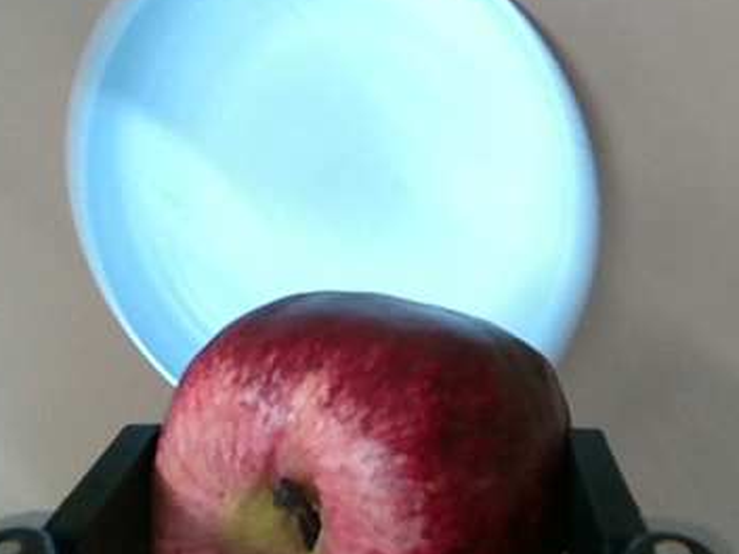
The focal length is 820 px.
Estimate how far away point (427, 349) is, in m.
0.13
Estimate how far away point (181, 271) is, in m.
0.33
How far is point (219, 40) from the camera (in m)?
0.31
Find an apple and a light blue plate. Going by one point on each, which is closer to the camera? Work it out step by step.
Apple: at (357, 510), depth ≈ 11.7 cm
Light blue plate: at (315, 105), depth ≈ 30.5 cm
Depths: 11.7 < 30.5
Answer: apple
